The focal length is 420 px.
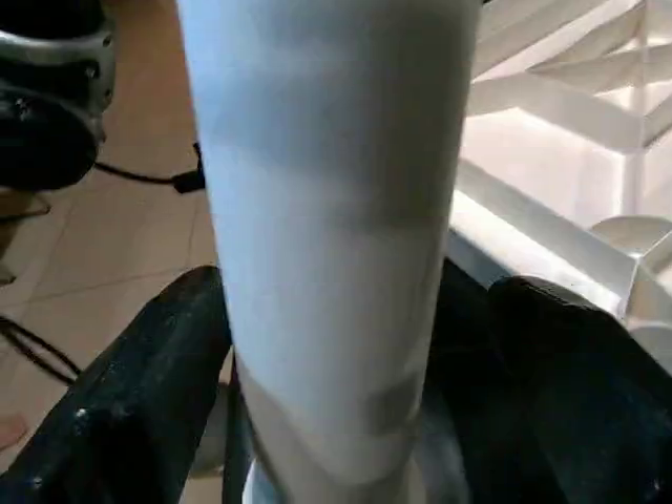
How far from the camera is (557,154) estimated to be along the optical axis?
0.282 m

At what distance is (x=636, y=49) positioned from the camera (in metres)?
0.333

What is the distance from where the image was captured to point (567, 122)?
299 millimetres

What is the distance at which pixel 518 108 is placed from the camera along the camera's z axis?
32.2 cm

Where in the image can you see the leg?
[324, 211]

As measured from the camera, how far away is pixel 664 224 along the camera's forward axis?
8.51 inches

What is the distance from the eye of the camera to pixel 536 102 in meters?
0.320

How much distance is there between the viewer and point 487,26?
39.6 cm
